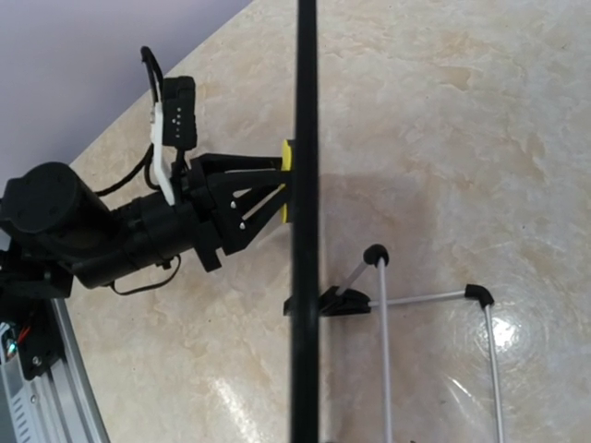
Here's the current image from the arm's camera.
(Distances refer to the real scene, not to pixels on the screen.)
[request] Please compute the straight-line distance between the spot at pixel (16, 246) and the spot at pixel (556, 138). Tell me briefly.
[reply] Estimated: 0.470 m.
[request] Please compute the straight-line distance between the spot at pixel (43, 91) and the spot at pixel (89, 111). Tell me briefly.
[reply] Estimated: 0.078 m.
[request] Please compute the straight-line distance between the spot at pixel (481, 21) and the spot at pixel (132, 374). Tell me briefly.
[reply] Estimated: 0.527 m.
